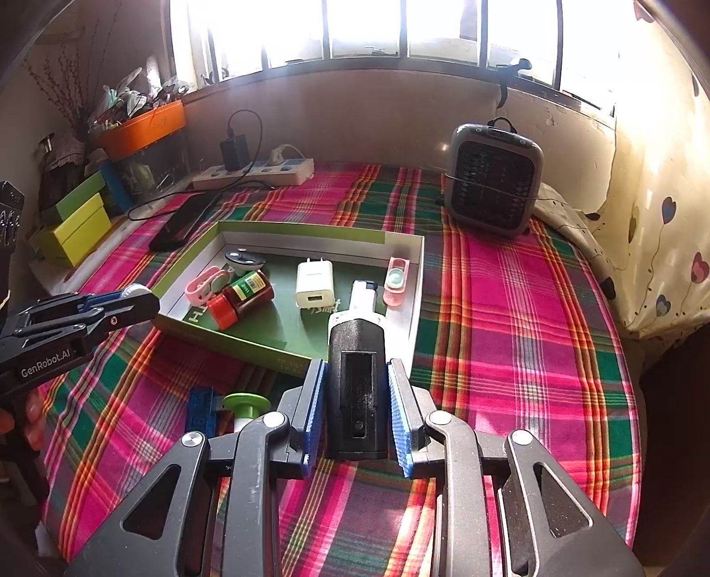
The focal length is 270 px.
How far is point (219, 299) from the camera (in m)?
0.21
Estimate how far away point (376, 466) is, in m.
0.15
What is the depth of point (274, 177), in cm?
42.9
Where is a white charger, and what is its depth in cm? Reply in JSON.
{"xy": [314, 277], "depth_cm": 23.7}
